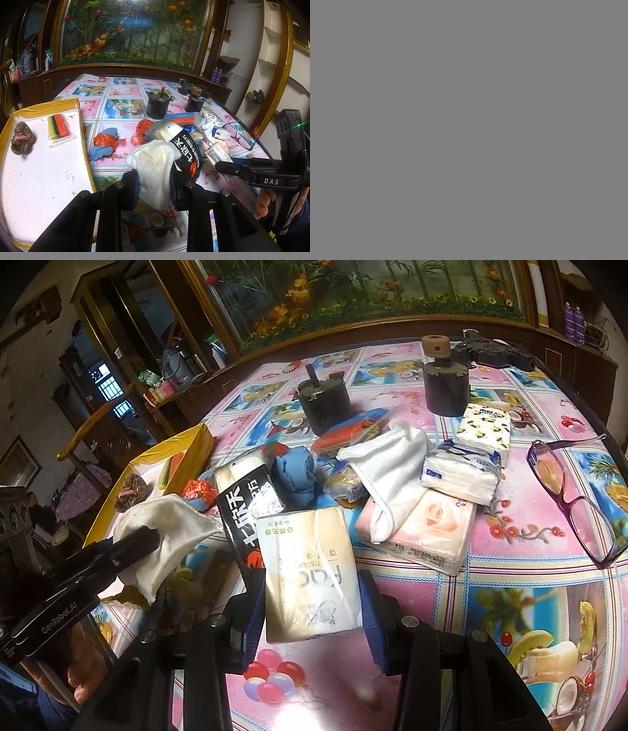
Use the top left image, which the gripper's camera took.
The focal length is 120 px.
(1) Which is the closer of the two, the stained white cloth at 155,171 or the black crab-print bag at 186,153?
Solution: The stained white cloth.
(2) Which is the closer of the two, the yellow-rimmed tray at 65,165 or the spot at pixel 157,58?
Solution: The yellow-rimmed tray at 65,165.
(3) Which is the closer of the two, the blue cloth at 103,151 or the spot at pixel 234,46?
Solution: The blue cloth at 103,151.
